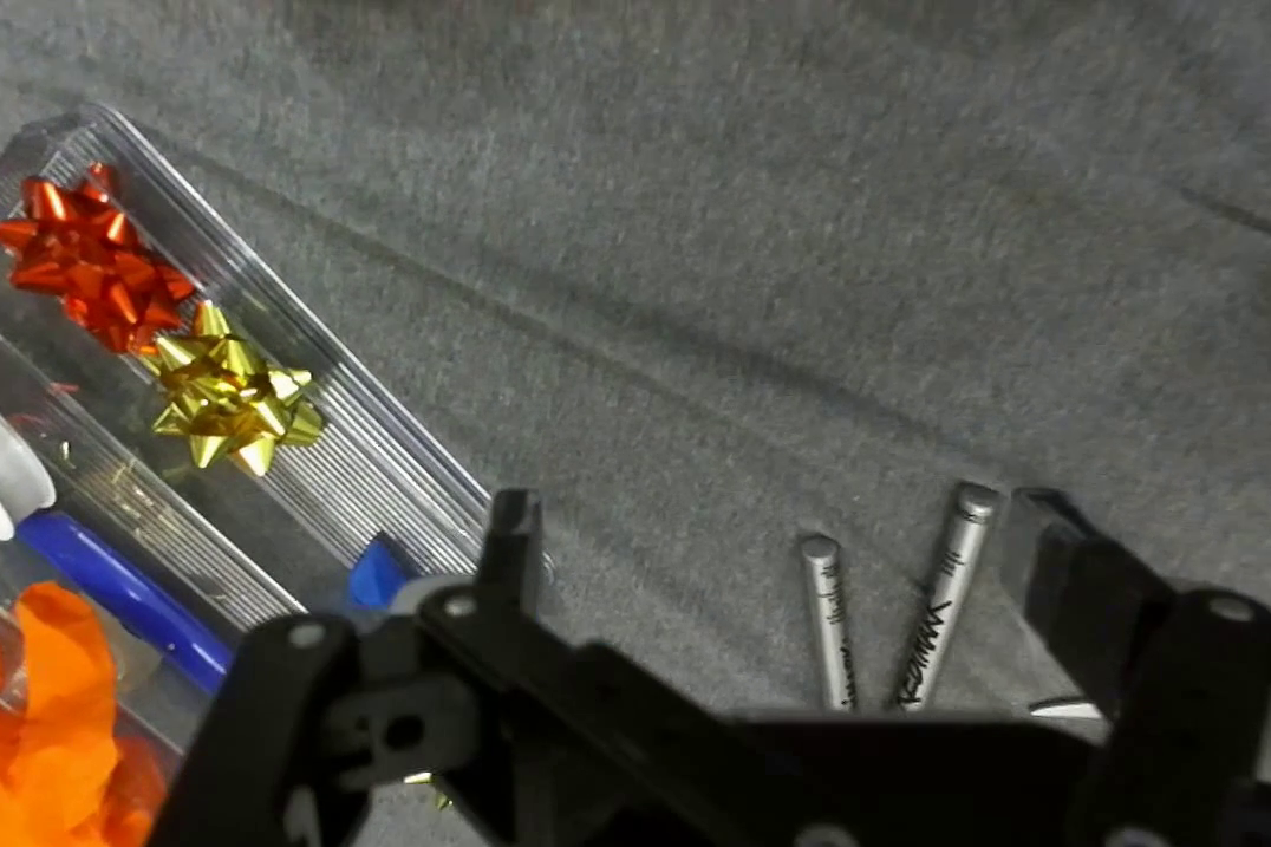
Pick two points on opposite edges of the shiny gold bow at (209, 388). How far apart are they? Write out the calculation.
True span ≈ 6.5 cm
Edge pixels: (151, 348), (290, 446)
Span in the image = √((290 − 151)² + (446 − 348)²) = 170 px
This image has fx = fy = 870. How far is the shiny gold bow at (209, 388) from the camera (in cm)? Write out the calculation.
Distance from the camera = focal length × true span / span in the image = 870 × 6.5 / 170 = 33.3 cm
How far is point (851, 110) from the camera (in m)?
0.273
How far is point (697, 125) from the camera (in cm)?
28.3
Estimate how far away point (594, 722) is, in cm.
8.6
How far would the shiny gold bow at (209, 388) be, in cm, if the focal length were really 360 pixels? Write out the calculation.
Distance from the camera = focal length × true span / span in the image = 360 × 6.5 / 170 = 13.8 cm
